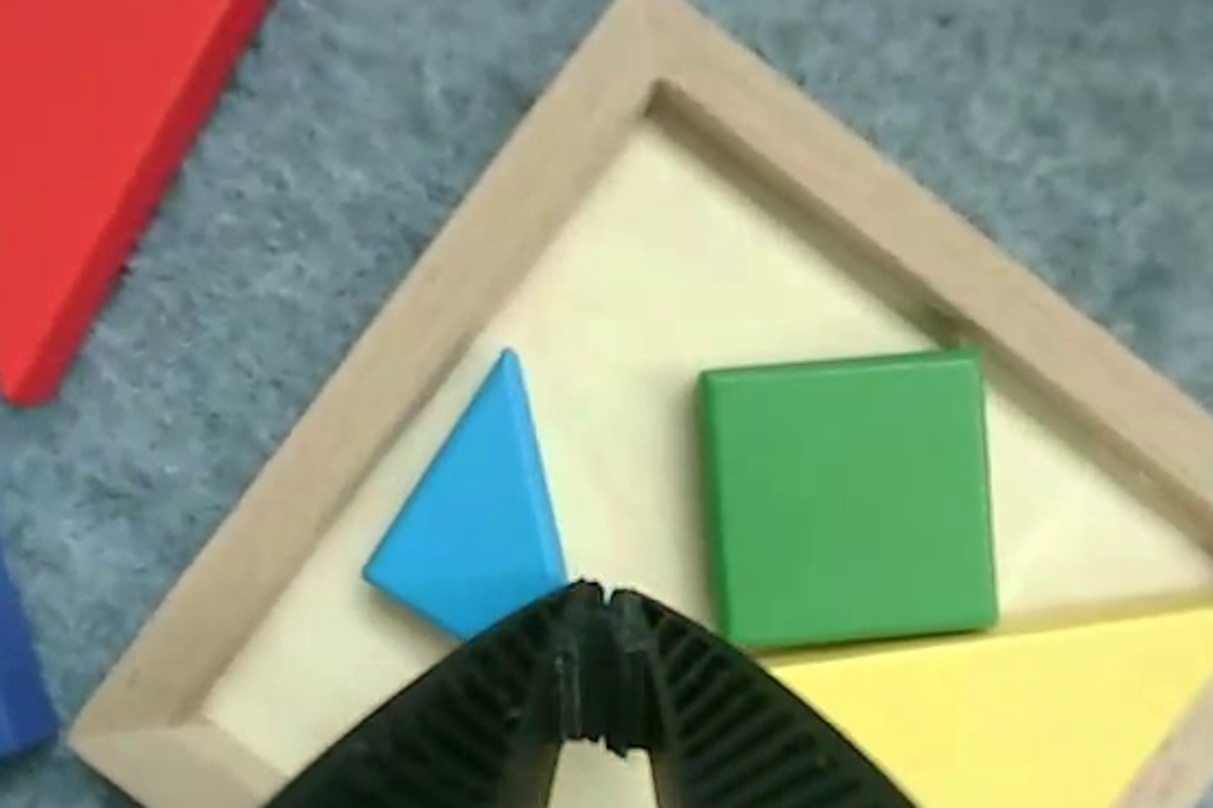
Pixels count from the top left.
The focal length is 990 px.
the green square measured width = 3 centimetres.
